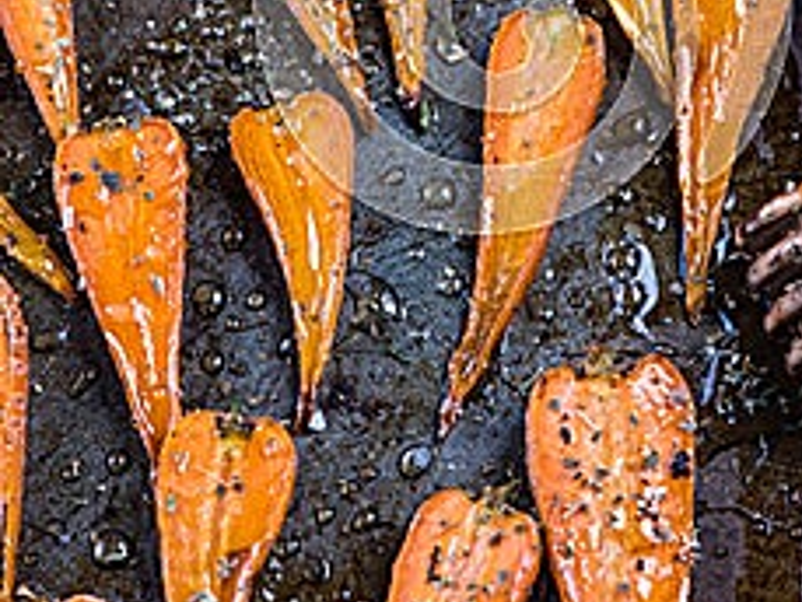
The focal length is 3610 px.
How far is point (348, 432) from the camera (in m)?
0.687
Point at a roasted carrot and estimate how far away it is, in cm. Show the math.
Location: (523, 169)
Endpoints: (446, 432), (565, 8)
Size in the image = √((565 − 446)² + (432 − 8)²) = 440 px
Physical size ≈ 8.5 cm
Distance from the camera = focal length × physical size / size in the image = 3610 × 8.5 / 440 = 69.7 cm
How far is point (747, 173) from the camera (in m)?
0.698
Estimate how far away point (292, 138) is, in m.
0.695
